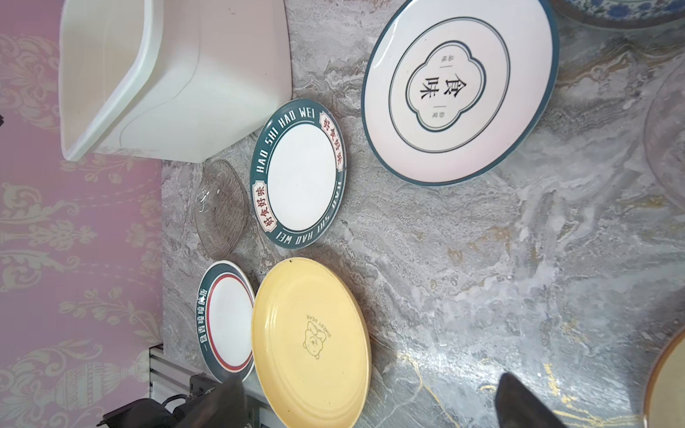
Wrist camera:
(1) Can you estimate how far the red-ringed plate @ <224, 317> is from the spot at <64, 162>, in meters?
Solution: about 0.453 m
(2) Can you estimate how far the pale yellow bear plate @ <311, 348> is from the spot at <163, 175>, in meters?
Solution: about 0.529 m
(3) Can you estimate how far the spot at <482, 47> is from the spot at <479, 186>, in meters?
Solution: about 0.116 m
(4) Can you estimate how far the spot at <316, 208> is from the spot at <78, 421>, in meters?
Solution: about 0.668 m
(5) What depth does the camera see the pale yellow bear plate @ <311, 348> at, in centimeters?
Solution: about 38.3 cm
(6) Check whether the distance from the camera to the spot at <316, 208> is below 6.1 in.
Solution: no
